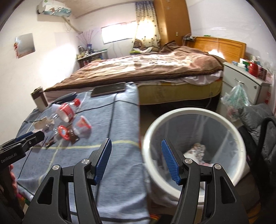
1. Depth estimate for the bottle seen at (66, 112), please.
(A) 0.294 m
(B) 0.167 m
A
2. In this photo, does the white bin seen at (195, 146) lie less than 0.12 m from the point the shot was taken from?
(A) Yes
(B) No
B
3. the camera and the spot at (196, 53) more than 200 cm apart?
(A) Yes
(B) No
B
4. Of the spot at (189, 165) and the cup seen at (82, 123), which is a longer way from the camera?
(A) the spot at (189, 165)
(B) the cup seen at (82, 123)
B
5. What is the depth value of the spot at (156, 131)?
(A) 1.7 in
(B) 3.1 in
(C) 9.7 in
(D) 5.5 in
C
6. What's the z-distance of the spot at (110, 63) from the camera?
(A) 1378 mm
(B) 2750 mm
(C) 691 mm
A
